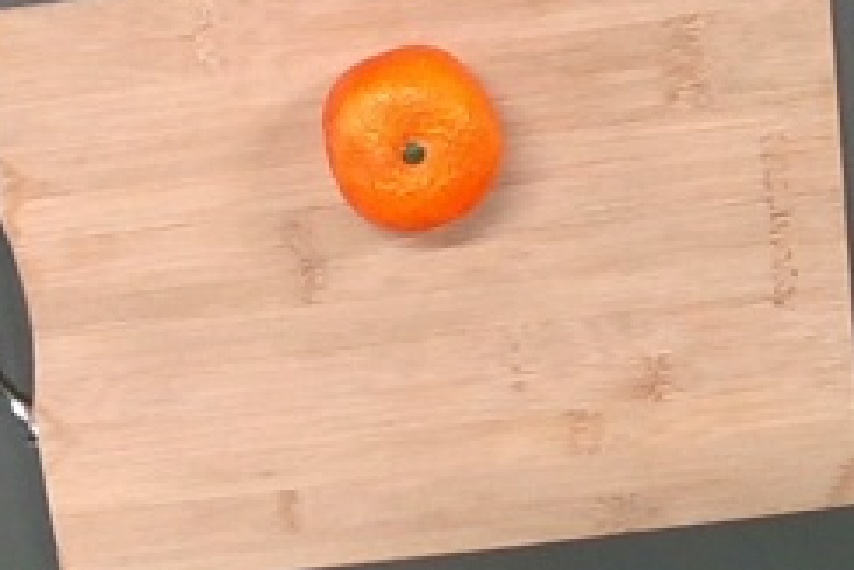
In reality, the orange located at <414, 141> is 6.0 cm wide.
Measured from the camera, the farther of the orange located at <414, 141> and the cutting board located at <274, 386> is the cutting board.
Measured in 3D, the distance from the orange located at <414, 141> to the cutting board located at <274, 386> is 12.9 cm.
